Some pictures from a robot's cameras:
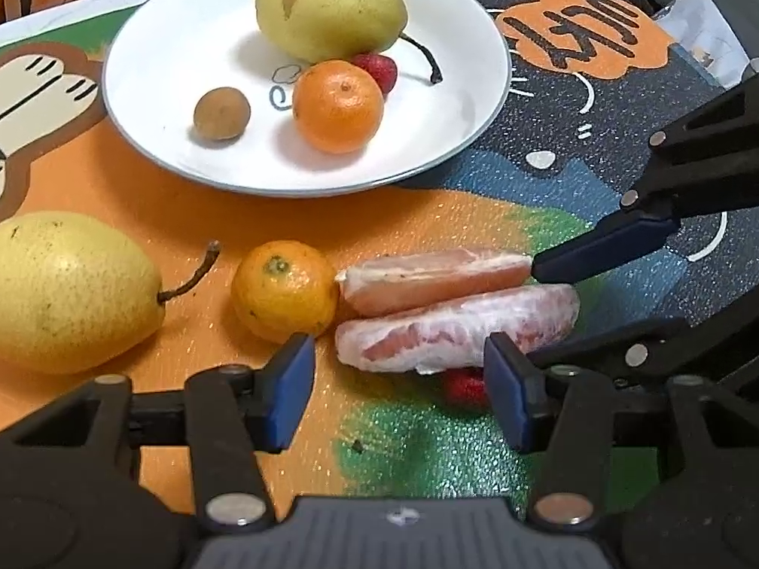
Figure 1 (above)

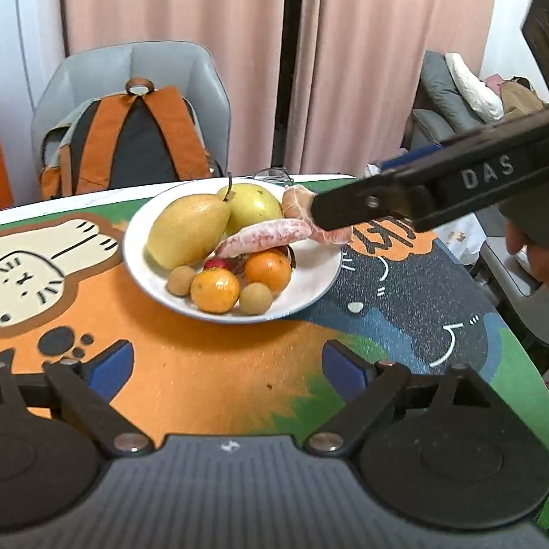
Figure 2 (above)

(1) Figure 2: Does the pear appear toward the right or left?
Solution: left
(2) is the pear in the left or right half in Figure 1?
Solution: left
